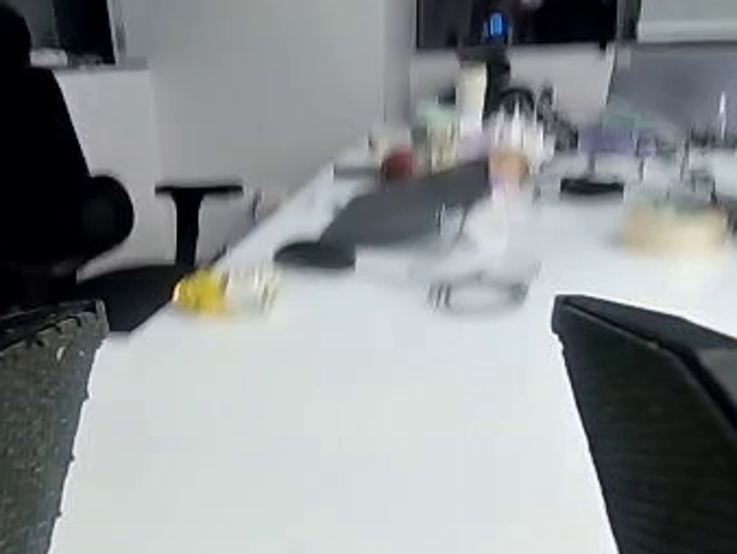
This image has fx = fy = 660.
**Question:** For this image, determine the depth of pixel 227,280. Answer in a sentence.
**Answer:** The camera is 62.8 centimeters from pixel 227,280.

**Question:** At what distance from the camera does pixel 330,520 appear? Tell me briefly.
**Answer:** Around 37.1 centimeters.

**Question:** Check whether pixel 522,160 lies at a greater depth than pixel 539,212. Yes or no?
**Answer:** Yes.

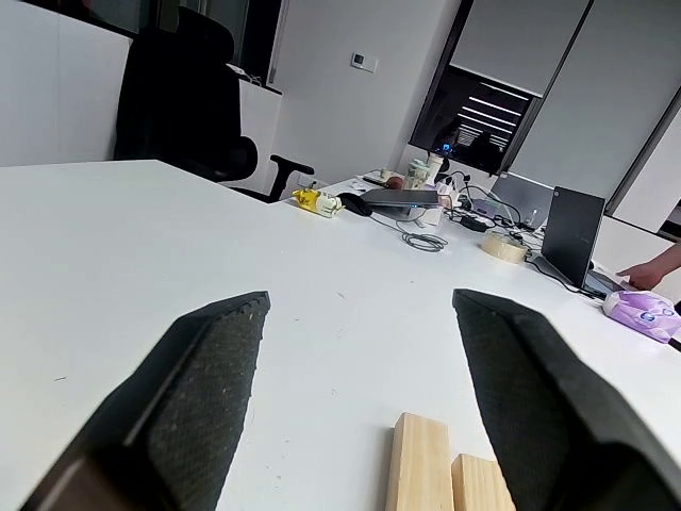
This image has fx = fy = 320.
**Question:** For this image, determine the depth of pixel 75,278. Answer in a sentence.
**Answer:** The camera is 26.8 centimeters from pixel 75,278.

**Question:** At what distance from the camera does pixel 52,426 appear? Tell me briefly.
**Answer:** Around 16.4 centimeters.

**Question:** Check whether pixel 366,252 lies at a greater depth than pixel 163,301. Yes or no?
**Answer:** Yes.

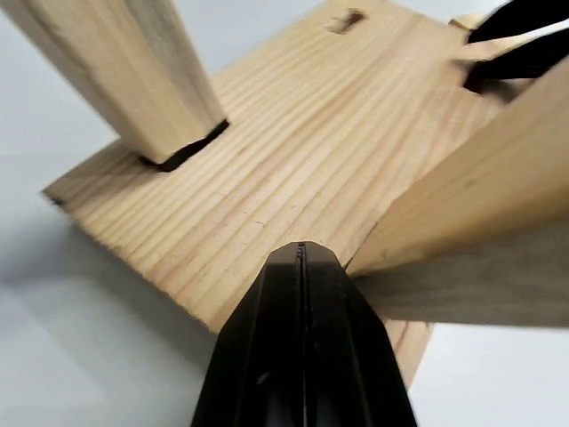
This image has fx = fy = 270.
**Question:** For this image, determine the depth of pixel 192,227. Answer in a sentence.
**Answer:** The camera is 10.5 centimeters from pixel 192,227.

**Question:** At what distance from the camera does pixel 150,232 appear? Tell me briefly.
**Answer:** Around 10.3 centimeters.

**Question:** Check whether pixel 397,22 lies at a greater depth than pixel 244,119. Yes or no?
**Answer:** Yes.

